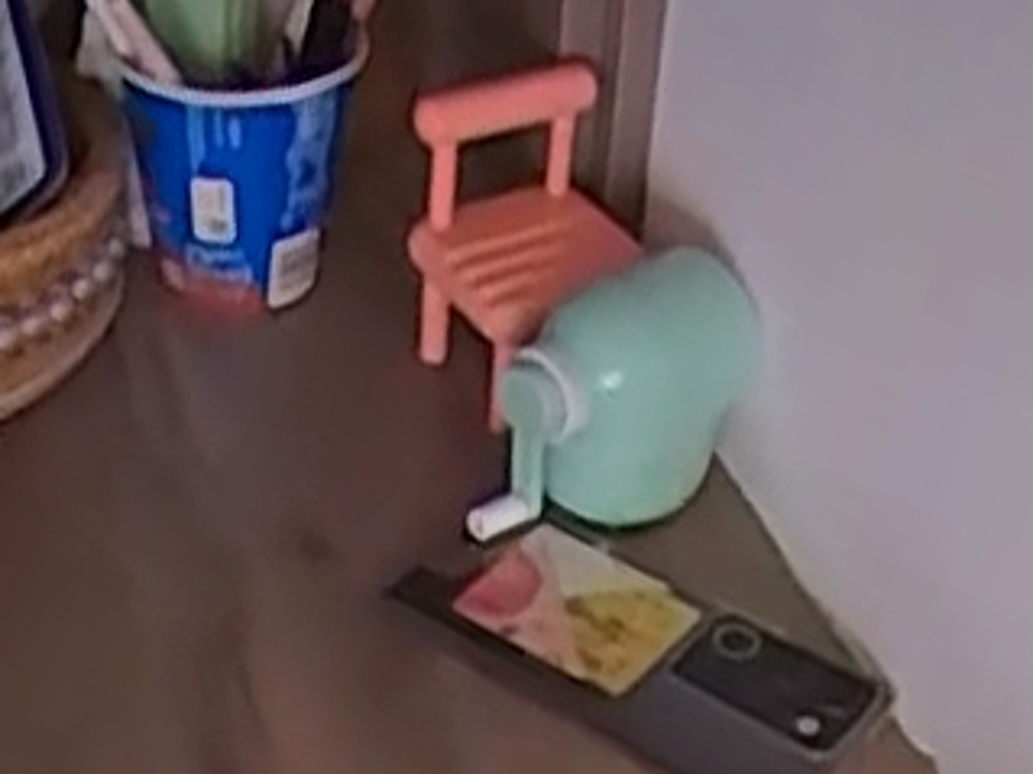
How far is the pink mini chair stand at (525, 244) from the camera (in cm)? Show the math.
Edges: (493, 77), (493, 432)
Real size ≈ 13.3 cm
Size in the image = 432 - 77 = 355 px
Focal length ≈ 2170 px
Depth = focal length * real size / size in the image = 2170 * 13.3 / 355 = 81.3 cm
